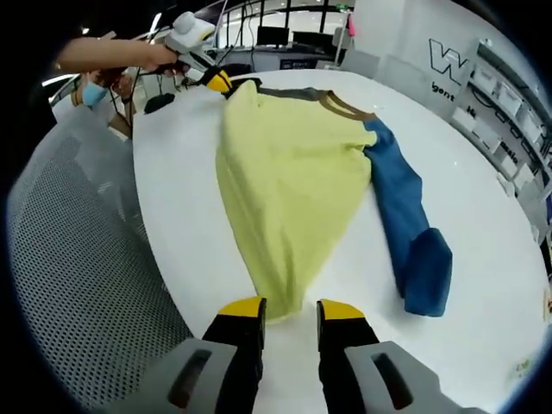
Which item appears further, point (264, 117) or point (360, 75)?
point (360, 75)

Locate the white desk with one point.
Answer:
(483, 224)

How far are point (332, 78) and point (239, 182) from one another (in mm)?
694

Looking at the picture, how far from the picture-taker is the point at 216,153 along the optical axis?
0.219 m

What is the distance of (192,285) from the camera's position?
127 mm

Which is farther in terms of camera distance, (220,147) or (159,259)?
(220,147)

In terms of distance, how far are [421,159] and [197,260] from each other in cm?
38.6

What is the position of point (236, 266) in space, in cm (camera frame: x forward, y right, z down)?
(14.0, -4.0, 4.1)

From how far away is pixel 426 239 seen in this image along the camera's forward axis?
0.445 feet

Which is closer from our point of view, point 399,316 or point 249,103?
point 399,316

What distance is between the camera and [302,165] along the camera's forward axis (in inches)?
7.98

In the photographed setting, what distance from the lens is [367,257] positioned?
0.152 meters

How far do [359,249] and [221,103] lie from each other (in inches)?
15.47

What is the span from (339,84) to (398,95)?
413 millimetres

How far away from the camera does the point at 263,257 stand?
14.2cm

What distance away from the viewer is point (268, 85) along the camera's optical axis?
425 millimetres

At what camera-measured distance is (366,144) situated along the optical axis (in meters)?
0.226

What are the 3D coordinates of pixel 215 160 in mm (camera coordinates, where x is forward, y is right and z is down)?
(214, -90, -70)
